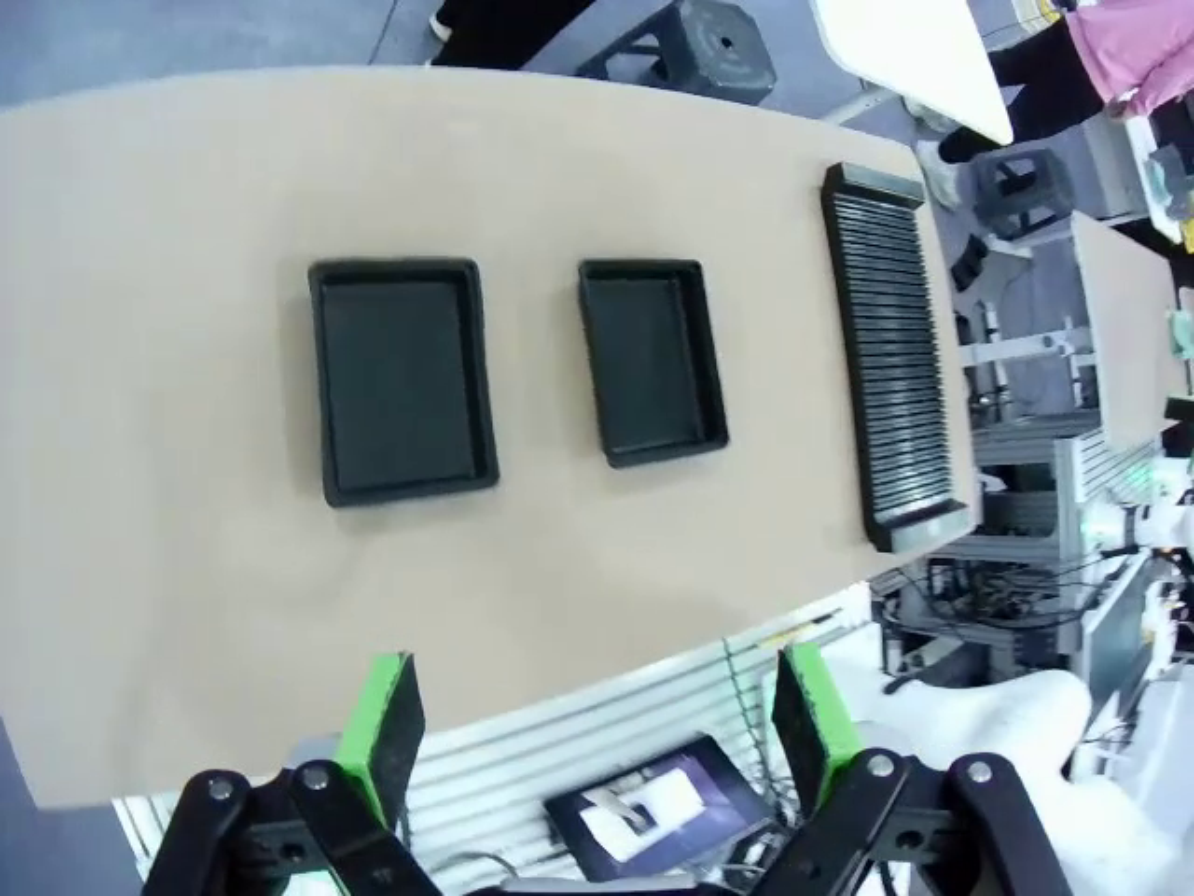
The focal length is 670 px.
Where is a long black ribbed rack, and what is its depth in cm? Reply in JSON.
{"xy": [915, 512], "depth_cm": 80.1}
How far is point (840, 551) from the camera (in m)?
0.767
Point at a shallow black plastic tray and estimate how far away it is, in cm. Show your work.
Position in the image: (400, 327)
Endpoints: (396, 262), (411, 497)
Size in pixels = sqrt((411 - 396)^2 + (497 - 262)^2) = 235 px
True size: about 18.7 cm
Distance from the camera = focal length * true size / size in pixels = 670 * 18.7 / 235 = 53.3 cm
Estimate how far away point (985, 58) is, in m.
1.086
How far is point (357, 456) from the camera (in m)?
0.509
